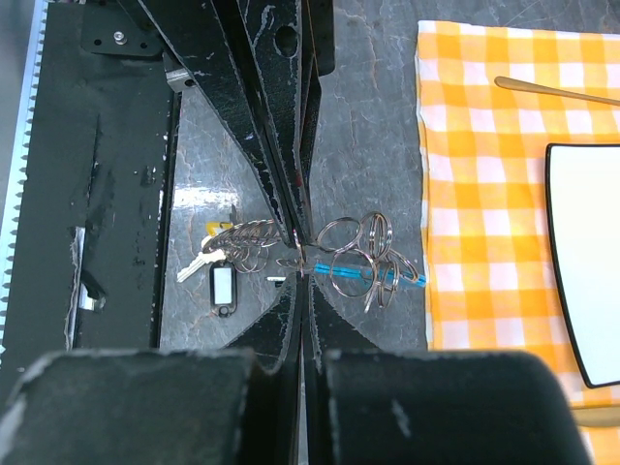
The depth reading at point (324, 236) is 33.5 cm.
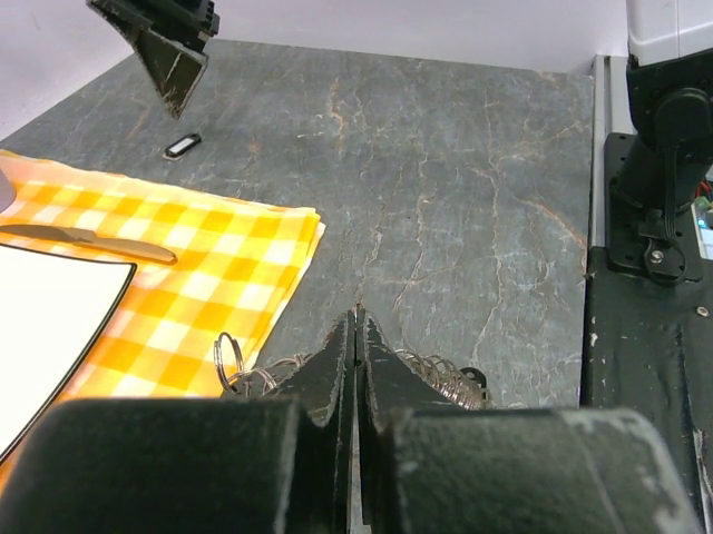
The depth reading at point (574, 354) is 31.6 cm.
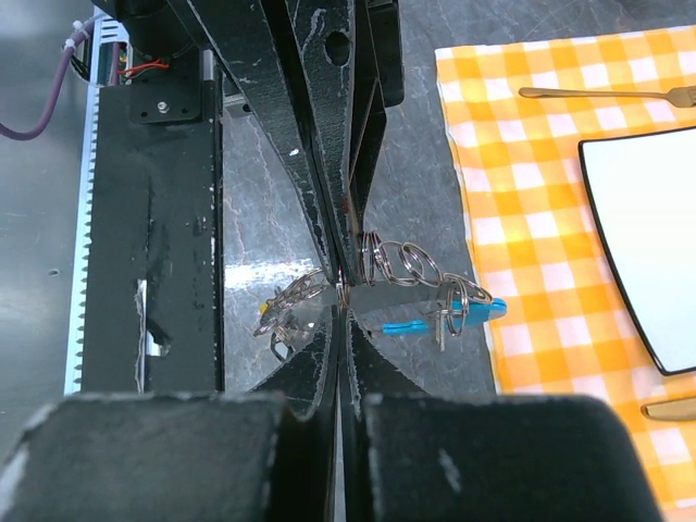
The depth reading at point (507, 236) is 38.6 cm.
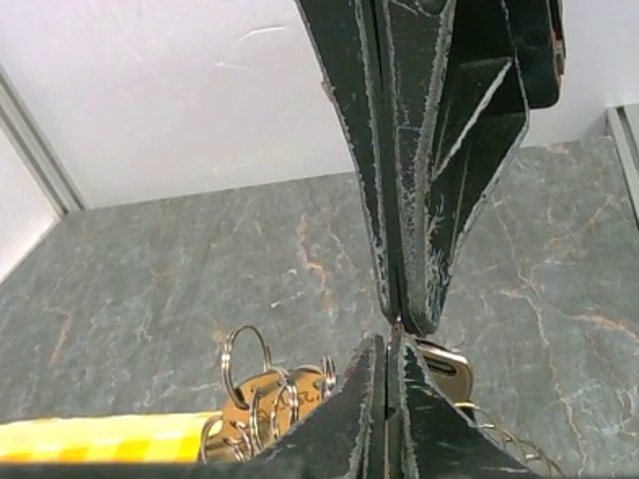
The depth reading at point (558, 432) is 38.7 cm.
